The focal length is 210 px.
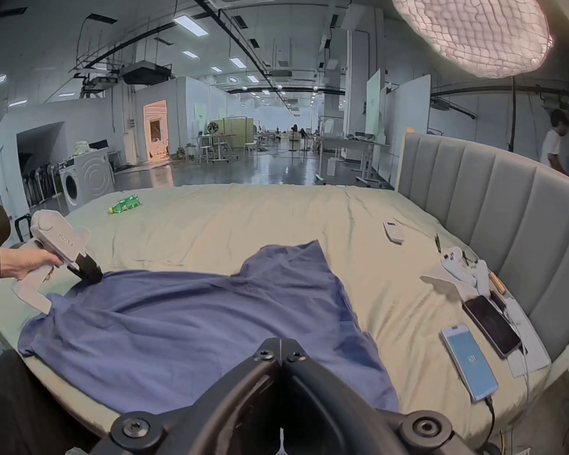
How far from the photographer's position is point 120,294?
345mm

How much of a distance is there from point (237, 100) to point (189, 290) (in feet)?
25.736

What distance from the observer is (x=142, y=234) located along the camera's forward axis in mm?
591

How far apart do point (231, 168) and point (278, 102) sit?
379.0cm

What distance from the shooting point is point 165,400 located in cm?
18.1

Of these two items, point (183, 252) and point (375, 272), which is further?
point (183, 252)

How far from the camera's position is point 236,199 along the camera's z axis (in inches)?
35.23

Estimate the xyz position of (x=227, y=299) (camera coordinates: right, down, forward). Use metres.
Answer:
(-0.105, 0.131, 0.364)

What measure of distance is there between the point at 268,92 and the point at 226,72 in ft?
5.932

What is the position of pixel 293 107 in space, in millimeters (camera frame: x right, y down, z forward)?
(298, -4130, 6578)

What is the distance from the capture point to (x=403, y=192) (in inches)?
40.95

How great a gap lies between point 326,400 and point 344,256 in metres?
0.475

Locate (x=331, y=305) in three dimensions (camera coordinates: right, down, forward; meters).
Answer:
(0.085, 0.138, 0.354)

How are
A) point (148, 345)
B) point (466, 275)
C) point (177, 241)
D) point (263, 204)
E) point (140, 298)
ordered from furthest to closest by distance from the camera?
point (263, 204) > point (177, 241) > point (466, 275) > point (140, 298) > point (148, 345)

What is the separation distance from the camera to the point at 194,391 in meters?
0.202

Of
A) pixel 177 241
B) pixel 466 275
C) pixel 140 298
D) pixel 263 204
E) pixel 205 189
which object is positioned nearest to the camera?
pixel 140 298

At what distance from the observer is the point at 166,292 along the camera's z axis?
1.164 ft

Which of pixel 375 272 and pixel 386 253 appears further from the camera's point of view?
pixel 386 253

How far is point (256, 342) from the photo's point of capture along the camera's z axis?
0.937 ft

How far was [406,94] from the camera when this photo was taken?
251.5 centimetres

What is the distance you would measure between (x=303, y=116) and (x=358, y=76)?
241.6 cm

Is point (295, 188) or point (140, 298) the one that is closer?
point (140, 298)

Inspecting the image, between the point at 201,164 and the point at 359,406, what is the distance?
6.094 m
